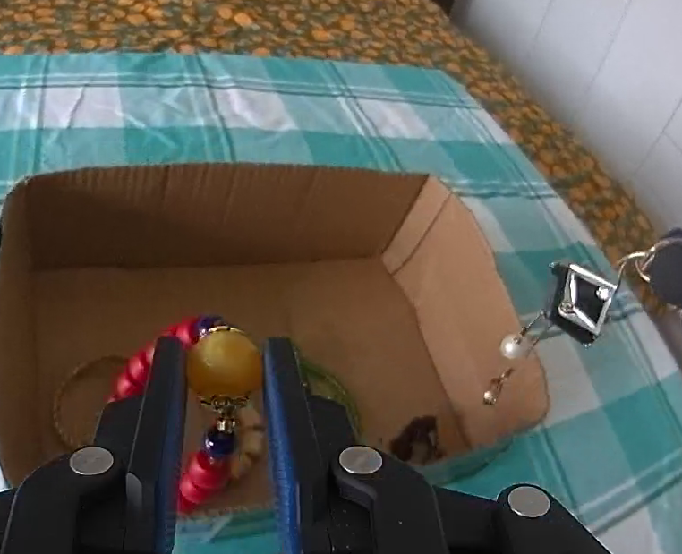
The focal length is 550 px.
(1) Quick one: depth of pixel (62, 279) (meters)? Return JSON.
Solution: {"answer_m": 0.34}
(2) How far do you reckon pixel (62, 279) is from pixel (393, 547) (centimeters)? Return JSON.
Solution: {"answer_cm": 34}
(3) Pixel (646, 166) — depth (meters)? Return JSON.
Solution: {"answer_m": 1.90}
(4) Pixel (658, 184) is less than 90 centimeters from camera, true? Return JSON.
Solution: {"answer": false}
